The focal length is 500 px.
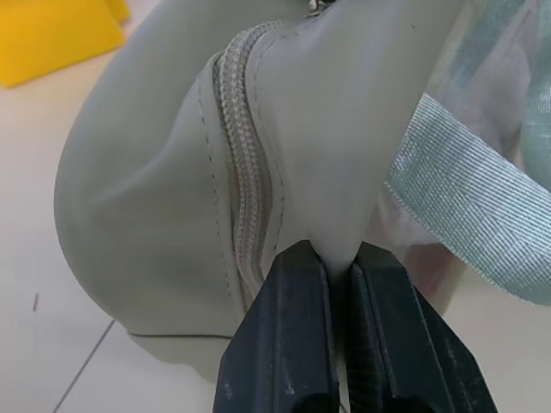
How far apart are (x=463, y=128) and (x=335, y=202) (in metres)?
0.033

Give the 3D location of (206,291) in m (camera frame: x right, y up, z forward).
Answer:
(-0.018, -0.022, 0.130)

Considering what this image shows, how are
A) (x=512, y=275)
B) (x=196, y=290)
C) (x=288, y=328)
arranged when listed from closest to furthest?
(x=288, y=328), (x=512, y=275), (x=196, y=290)

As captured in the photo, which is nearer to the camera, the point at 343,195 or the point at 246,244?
the point at 343,195

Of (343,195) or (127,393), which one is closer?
(343,195)

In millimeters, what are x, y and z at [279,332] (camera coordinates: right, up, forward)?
(1, -17, 67)

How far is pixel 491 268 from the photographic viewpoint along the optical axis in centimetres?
10.5

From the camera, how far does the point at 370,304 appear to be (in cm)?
7.2

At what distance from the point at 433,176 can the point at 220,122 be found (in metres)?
0.045

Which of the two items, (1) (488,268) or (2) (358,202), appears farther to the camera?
(1) (488,268)

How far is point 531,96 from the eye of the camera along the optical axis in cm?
19.3

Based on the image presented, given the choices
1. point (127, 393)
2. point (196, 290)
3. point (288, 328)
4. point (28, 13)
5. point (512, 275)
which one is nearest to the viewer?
point (288, 328)

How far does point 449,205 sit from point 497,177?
0.036ft

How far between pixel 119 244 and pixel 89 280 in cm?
2.1

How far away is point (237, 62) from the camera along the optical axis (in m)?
0.102

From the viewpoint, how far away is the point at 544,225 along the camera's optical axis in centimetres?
9.8

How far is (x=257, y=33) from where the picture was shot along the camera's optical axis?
0.104 m

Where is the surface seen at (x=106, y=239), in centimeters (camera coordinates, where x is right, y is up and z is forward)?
(-4.2, -0.8, 12.3)

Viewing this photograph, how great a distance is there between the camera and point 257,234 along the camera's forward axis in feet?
0.362

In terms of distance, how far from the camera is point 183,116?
0.104m

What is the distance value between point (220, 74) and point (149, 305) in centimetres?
7.0

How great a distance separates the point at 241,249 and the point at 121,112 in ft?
0.136

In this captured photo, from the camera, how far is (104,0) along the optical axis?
33.7cm
